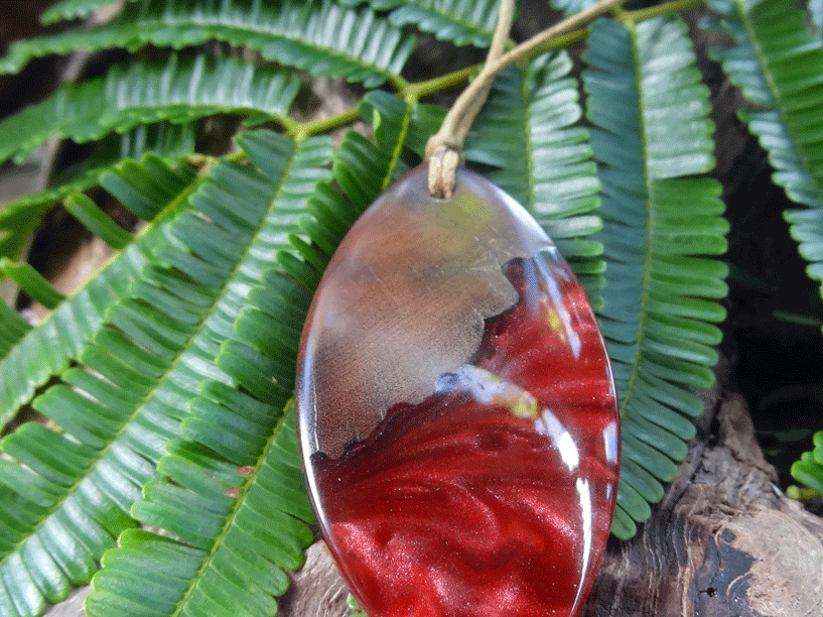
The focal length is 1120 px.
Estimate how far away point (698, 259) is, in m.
0.131
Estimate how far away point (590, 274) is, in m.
0.129
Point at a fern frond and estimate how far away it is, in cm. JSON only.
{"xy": [240, 452], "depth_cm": 12.3}
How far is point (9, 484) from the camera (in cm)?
12.5
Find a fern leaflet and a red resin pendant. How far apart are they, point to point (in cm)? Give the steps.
Fern leaflet: at (655, 247), depth ≈ 13.2 cm
Red resin pendant: at (458, 440), depth ≈ 11.7 cm
Offset across the image ≈ 3.3 cm
Depth offset = 13.2 - 11.7 = 1.5 cm
Total distance = sqrt(offset across the image^2 + depth offset^2) = sqrt(3.3^2 + 1.5^2) = 3.6 cm
